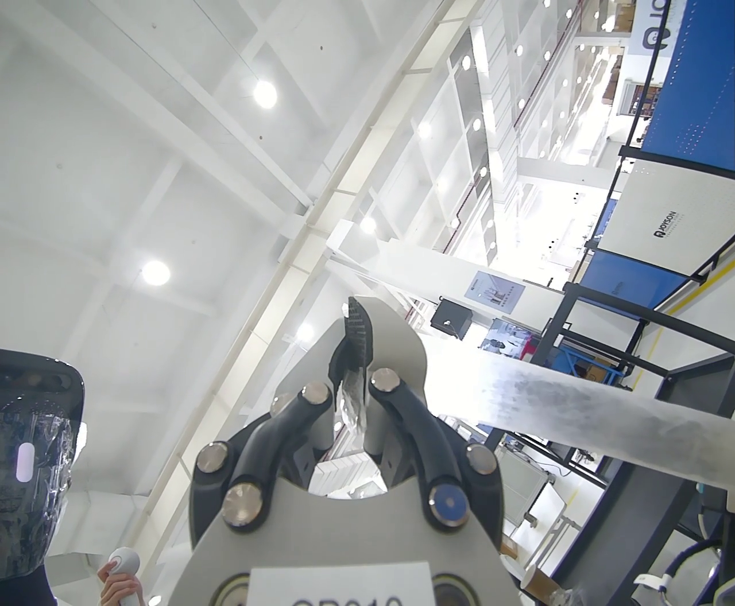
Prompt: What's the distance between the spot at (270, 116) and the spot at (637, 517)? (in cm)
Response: 368.7 cm

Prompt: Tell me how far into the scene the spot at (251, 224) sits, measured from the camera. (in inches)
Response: 130.0 in

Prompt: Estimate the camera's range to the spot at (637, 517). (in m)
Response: 0.550 m

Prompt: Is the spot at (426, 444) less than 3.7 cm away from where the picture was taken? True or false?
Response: False

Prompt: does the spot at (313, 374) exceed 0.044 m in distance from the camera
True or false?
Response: True

